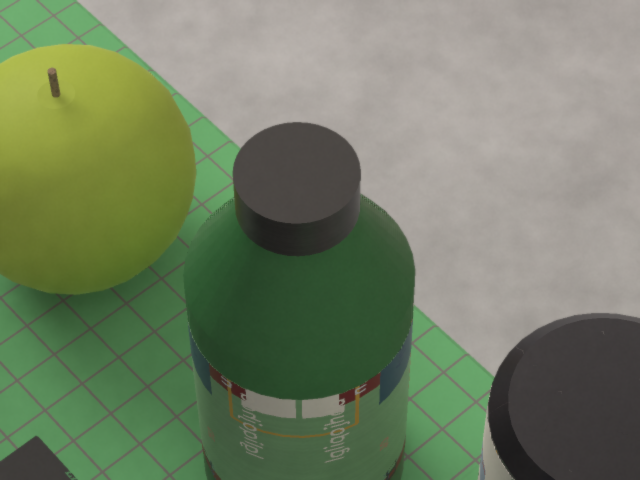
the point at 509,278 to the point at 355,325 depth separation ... 89cm.
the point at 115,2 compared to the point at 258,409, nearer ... The point at 258,409.
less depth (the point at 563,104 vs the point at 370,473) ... The point at 370,473.
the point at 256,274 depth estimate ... 45cm.
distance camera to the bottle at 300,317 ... 45cm.
